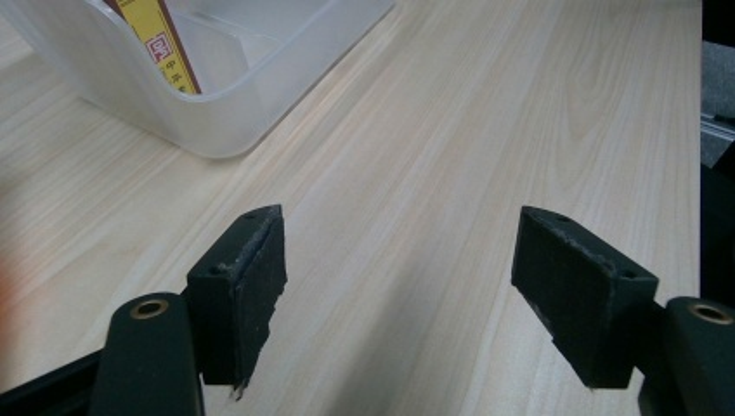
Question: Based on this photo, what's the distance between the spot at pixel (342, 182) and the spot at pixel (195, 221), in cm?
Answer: 8 cm.

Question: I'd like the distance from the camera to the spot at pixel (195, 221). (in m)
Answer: 0.18 m.

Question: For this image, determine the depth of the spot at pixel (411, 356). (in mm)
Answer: 154 mm.

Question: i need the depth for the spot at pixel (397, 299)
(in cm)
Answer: 17 cm.

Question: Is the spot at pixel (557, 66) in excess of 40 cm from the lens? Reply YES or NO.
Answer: NO.

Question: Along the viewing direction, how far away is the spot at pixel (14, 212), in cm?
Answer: 18 cm.

